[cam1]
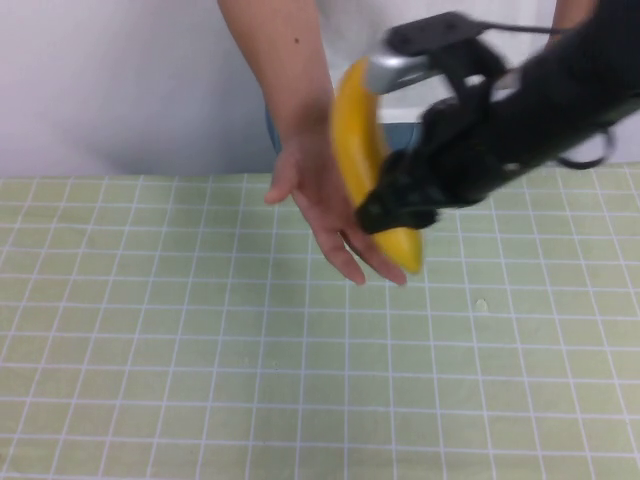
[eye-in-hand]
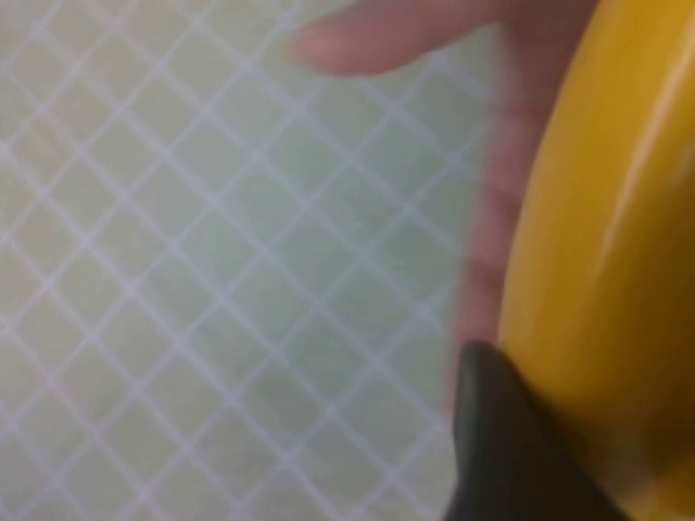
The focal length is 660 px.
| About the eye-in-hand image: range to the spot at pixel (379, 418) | 0.38 m |
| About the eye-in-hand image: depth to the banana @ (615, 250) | 0.08 m |
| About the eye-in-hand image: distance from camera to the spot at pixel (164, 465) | 0.40 m |
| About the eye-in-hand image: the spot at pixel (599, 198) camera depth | 0.09 m |
